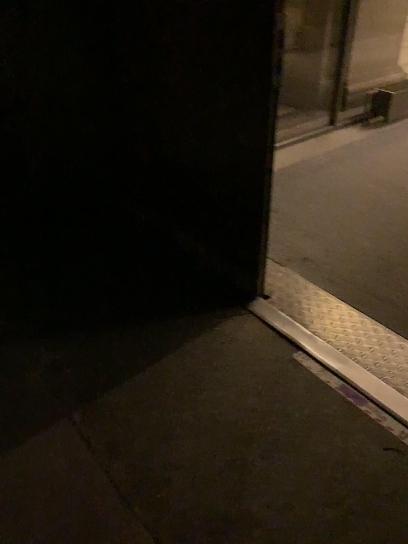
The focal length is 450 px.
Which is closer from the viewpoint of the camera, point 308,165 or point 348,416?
point 348,416

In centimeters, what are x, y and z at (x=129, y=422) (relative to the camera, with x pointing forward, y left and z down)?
(148, 24, 51)

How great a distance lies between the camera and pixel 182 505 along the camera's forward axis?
1260mm

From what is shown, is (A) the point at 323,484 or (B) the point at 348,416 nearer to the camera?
(A) the point at 323,484

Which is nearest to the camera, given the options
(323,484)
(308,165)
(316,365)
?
(323,484)

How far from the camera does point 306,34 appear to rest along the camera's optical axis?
428 centimetres

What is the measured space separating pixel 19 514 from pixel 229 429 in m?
0.65

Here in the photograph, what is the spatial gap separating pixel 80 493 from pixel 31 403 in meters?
0.40

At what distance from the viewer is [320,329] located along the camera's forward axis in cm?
184

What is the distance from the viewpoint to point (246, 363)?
5.51ft

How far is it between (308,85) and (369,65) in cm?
81

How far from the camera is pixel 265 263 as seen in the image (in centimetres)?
224

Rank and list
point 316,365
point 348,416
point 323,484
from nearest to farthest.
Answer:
point 323,484
point 348,416
point 316,365

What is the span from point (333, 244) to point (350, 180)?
84 cm

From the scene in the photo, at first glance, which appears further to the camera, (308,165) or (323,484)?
(308,165)

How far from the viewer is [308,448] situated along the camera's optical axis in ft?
4.54

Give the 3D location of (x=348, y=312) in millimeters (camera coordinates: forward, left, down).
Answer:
(1957, -631, 201)

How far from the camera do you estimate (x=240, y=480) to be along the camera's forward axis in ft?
4.30

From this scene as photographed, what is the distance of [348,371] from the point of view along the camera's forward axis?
1.62 m

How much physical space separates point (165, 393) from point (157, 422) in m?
0.12

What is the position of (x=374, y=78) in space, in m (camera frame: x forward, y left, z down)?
(4.78, -1.81, -1.99)

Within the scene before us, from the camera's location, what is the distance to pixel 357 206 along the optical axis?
277 centimetres

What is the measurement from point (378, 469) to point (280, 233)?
1.44 metres
